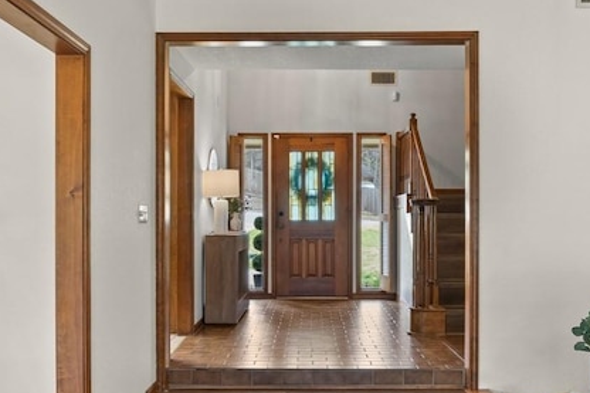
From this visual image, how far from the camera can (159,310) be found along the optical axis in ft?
14.2

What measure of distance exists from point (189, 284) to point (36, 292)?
81.8 inches

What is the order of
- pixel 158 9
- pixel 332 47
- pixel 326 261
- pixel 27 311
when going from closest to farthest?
pixel 27 311
pixel 158 9
pixel 332 47
pixel 326 261

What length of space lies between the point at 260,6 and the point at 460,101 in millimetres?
4754

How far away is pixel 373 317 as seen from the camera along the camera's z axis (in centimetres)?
674

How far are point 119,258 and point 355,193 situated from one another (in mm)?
5567

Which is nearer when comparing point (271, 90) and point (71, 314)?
point (71, 314)

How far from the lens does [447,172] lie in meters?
8.28

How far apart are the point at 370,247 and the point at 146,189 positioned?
5.08 metres

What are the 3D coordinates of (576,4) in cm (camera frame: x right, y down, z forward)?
(186, -127, 421)

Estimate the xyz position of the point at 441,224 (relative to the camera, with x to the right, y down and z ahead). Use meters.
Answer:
(1.51, 0.29, 6.53)

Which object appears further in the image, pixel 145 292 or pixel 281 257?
pixel 281 257

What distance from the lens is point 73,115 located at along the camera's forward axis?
2.94m

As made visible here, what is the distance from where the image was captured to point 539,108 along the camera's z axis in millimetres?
4193

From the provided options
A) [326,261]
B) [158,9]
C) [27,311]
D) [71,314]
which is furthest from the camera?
[326,261]

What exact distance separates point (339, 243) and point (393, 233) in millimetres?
767

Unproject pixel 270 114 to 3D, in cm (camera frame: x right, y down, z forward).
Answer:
(-33, -112, 888)

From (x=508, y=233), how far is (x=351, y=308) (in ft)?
11.6

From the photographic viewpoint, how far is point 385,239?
28.2 feet

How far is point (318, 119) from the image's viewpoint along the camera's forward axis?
8.83 m

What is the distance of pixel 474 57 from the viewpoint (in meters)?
4.23

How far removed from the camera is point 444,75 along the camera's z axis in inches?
337

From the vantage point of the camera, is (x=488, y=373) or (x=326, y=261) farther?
(x=326, y=261)
